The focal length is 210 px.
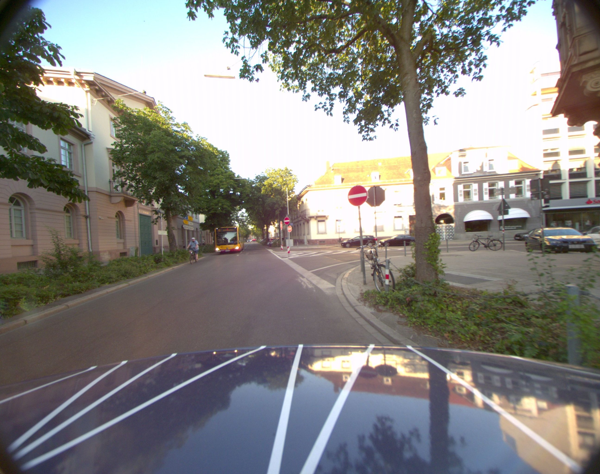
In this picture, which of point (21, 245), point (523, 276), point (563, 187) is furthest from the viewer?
point (563, 187)

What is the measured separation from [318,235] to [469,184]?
21128 mm

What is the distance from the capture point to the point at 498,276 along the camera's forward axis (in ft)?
19.9

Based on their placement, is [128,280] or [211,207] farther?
[211,207]

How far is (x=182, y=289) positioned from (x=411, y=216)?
29916 mm

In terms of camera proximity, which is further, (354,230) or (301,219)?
(301,219)

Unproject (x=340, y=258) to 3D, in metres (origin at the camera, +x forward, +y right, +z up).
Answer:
(14.46, 2.71, -1.32)

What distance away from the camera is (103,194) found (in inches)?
631

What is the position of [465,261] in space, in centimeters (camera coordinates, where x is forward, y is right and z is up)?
(943, 736, -99)

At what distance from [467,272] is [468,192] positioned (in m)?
31.1

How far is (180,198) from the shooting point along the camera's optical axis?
636 inches

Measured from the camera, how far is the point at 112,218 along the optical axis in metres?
17.1

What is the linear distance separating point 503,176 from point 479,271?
29.6 meters

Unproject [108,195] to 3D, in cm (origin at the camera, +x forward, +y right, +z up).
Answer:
(1669, -1523, 350)

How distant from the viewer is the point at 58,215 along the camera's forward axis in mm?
13016

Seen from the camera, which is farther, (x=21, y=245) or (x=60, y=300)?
(x=21, y=245)

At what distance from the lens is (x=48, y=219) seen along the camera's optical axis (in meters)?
12.4

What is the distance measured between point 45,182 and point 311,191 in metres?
27.8

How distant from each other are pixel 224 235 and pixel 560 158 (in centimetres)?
4190

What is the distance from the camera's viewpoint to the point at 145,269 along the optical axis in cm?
1135

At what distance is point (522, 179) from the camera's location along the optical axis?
88.5ft

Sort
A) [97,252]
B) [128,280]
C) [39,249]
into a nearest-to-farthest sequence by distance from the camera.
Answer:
[128,280], [39,249], [97,252]

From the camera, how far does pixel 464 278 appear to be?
6.27m
